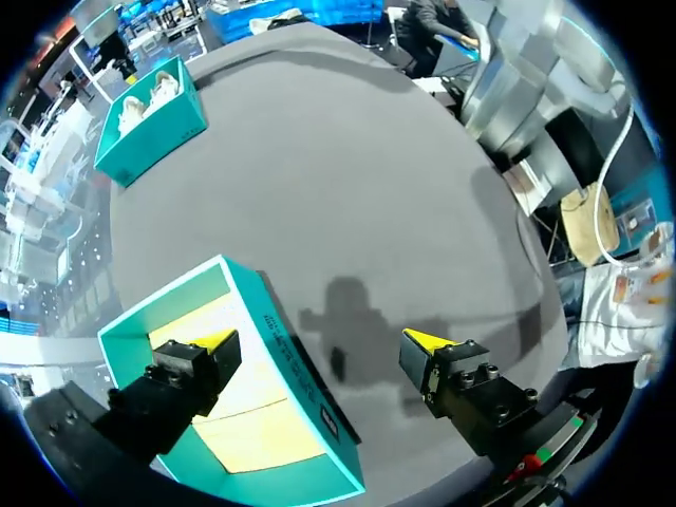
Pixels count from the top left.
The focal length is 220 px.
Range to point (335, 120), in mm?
The depth of point (335, 120) is 446 mm.
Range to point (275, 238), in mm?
The depth of point (275, 238) is 381 mm.
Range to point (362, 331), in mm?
The depth of point (362, 331) is 347 mm.
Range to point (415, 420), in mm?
The depth of point (415, 420) is 306 mm.
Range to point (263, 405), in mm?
The depth of point (263, 405) is 305 mm.
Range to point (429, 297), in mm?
The depth of point (429, 297) is 360 mm.
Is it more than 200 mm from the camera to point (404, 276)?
yep
